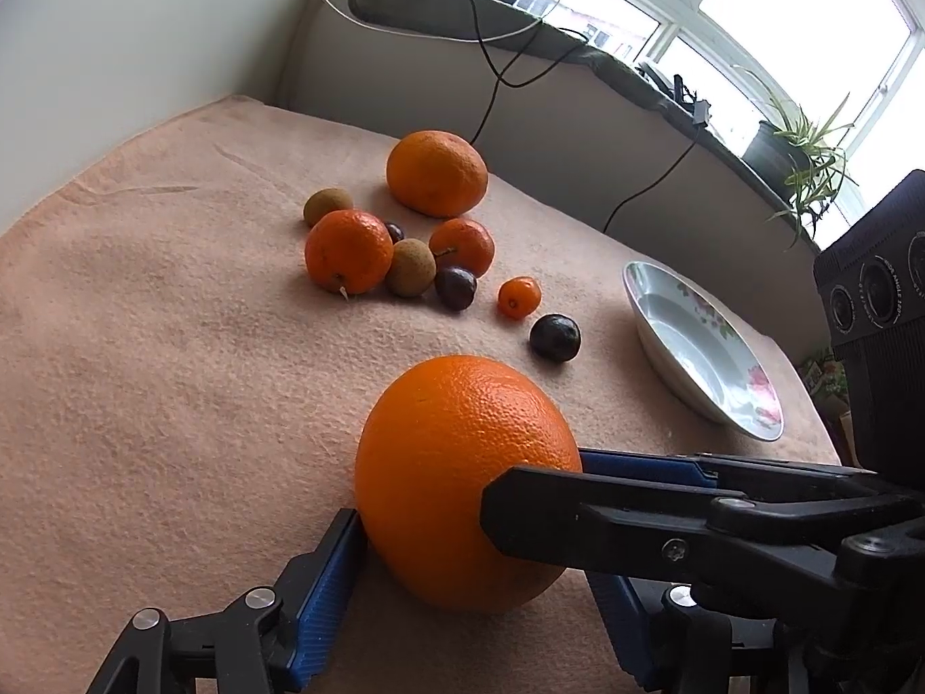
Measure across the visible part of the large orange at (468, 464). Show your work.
Real span ≈ 6.6 cm
Endpoints: (441, 607), (488, 359)
Apparent span = sqrt((488 - 441)^2 + (607 - 359)^2) = 252 px
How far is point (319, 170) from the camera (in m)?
0.246
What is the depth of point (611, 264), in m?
0.361
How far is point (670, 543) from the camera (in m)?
0.063
